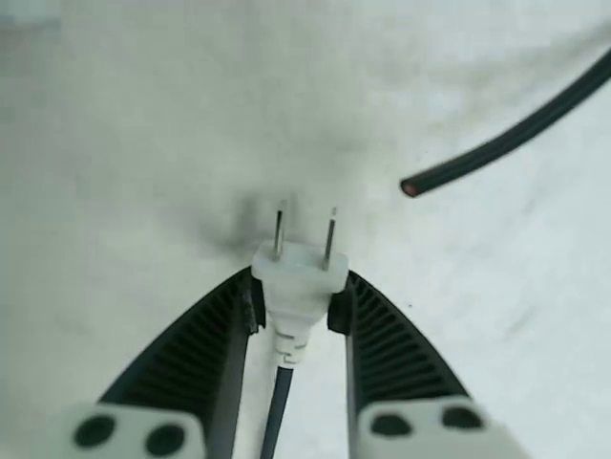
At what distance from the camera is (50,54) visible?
101 millimetres

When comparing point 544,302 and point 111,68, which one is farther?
point 544,302

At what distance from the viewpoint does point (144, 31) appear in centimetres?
9.8

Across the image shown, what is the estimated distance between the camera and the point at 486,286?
125 mm

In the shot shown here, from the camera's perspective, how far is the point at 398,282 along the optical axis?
125 mm

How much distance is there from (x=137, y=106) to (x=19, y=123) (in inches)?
1.25

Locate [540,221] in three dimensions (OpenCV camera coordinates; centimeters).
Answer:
(6.0, -0.2, 11.5)

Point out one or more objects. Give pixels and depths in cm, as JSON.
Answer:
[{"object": "white table", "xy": [115, 143], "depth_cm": 11.0}]

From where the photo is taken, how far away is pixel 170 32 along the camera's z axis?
9.8 centimetres

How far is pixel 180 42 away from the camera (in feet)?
0.323

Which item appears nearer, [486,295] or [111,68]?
[111,68]

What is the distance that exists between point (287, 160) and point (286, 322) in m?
0.047

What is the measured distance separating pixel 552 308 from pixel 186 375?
0.105 m

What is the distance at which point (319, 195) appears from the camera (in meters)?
0.114

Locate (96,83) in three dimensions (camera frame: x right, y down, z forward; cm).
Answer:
(-5.2, -3.5, 10.3)

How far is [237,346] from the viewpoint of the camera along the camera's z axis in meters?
0.104
